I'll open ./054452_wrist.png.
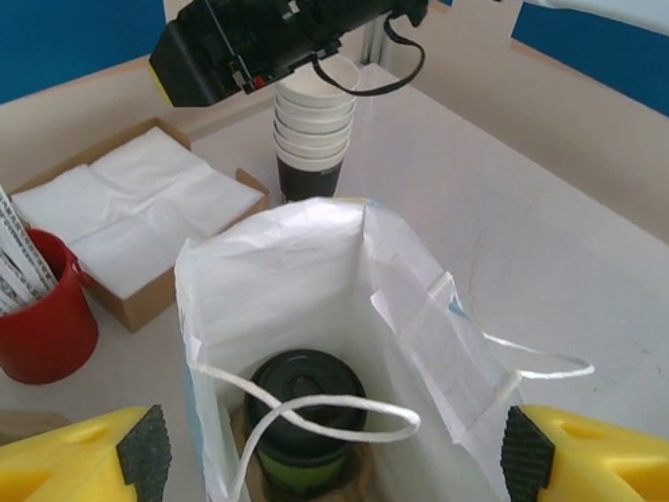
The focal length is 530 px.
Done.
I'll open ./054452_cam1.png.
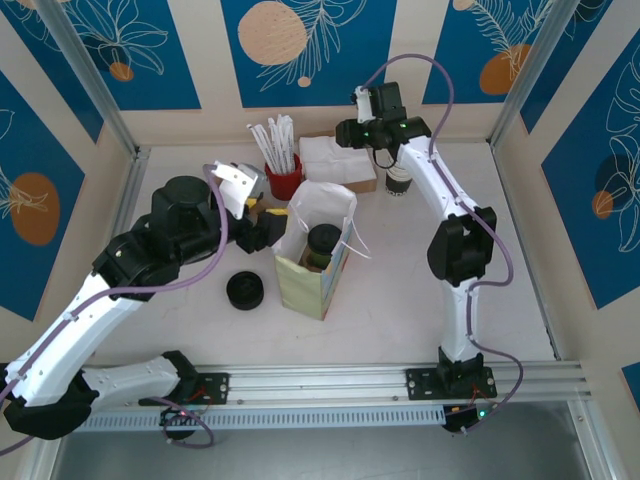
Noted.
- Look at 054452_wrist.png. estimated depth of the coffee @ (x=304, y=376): 15.2 inches
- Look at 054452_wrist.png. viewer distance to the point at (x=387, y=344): 13.4 inches
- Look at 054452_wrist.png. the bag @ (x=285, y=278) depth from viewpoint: 13.5 inches
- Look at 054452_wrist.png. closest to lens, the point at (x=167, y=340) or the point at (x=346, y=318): the point at (x=346, y=318)
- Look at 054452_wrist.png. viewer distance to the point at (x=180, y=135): 26.0 inches
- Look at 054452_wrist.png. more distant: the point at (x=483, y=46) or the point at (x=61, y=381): the point at (x=483, y=46)
